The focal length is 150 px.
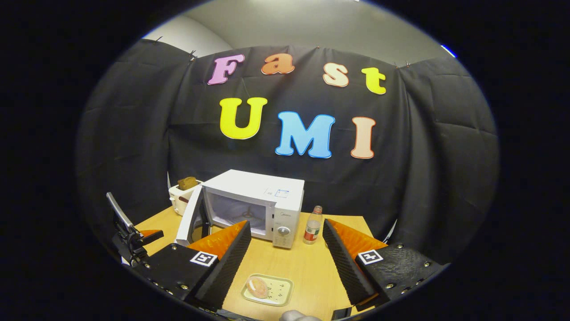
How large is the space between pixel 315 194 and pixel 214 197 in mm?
612

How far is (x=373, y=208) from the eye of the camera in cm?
84.0

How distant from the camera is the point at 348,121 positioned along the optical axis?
81.4 centimetres

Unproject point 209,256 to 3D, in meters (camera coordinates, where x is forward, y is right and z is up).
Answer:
(0.066, -0.051, -0.070)

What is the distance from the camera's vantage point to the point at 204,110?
828mm

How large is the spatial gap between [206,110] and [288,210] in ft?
2.974

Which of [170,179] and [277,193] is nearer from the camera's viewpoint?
[277,193]

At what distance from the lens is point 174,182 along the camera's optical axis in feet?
2.757

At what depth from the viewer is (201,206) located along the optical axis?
1.589 ft

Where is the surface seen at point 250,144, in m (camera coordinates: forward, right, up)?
(0.895, -0.228, 0.139)

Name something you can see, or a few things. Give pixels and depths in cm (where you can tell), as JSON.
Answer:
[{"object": "bottle", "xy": [314, 225], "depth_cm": 51.5}, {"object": "oven", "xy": [266, 195], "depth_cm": 51.3}, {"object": "door", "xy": [189, 216]}, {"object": "tray", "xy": [280, 291]}, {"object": "food", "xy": [257, 286]}]

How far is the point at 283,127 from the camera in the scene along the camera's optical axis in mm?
862

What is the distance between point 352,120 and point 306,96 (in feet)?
1.103

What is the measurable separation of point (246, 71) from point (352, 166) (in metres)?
1.067

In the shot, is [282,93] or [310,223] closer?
[310,223]

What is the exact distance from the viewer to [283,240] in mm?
471

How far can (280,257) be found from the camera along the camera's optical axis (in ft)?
1.455

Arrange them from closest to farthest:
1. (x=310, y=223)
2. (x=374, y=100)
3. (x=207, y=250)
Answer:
(x=207, y=250), (x=310, y=223), (x=374, y=100)
